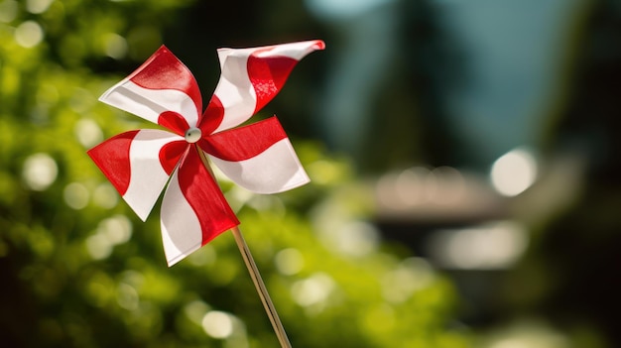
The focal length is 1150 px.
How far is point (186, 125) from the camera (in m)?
0.945
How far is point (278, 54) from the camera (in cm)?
94.2
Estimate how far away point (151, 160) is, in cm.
94.3
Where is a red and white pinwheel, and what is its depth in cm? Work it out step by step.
Pixel: (197, 139)
Edges: (134, 210), (316, 40)
Apparent size = √((316 - 134)² + (210 - 40)²) = 249 px
Actual size ≈ 20.5 cm
Distance from the camera = focal length × actual size / apparent size = 1150 × 20.5 / 249 = 94.7 cm
